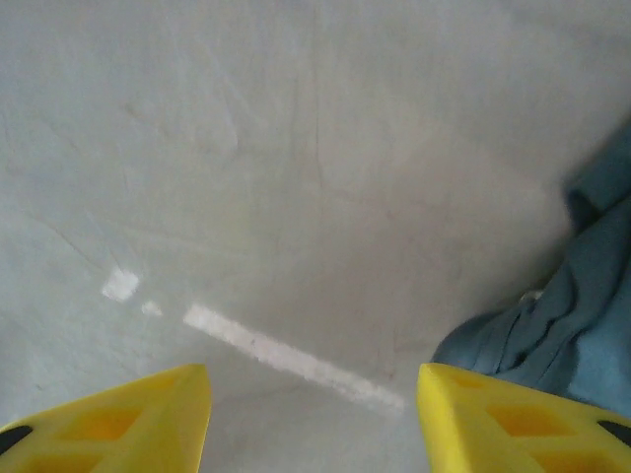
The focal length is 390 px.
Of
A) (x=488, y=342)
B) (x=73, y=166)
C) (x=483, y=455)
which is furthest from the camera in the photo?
(x=488, y=342)

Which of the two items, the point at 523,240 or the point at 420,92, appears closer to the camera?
the point at 420,92

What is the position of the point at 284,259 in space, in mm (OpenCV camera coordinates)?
(-14, 12, 209)

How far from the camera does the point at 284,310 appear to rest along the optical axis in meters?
0.21

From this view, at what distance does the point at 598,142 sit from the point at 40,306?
31.5cm

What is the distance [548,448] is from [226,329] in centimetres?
17.8

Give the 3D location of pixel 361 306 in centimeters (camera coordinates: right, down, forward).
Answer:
(2.9, 3.9, 21.9)

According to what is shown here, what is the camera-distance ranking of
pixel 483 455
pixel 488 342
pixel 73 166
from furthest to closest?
1. pixel 488 342
2. pixel 73 166
3. pixel 483 455

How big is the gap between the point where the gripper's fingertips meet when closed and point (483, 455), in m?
0.04

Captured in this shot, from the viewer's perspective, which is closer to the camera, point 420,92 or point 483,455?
point 483,455

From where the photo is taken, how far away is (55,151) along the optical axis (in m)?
0.19

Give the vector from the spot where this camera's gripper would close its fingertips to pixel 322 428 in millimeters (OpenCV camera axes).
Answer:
(7, 81, 142)

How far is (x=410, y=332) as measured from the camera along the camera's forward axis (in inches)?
8.89

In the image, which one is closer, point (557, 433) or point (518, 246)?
point (557, 433)

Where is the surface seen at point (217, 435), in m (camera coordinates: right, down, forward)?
(-0.055, 0.118, 0.229)

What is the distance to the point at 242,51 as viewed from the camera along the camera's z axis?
185mm

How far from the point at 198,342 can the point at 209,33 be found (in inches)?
6.26

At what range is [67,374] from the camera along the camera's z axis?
211 millimetres

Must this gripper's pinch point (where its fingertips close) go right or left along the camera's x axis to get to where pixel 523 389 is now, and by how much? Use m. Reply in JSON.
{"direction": "right", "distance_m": 0.041}

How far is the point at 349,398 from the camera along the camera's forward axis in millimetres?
232

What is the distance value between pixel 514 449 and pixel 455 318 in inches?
7.10

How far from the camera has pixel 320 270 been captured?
0.21 meters

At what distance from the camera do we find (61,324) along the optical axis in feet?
0.67

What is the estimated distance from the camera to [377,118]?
7.79 inches

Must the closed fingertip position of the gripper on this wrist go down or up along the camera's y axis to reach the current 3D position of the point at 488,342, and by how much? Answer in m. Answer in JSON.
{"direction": "down", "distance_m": 0.024}

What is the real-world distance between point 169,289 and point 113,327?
3.7cm

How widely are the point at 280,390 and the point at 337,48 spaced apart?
0.618 feet
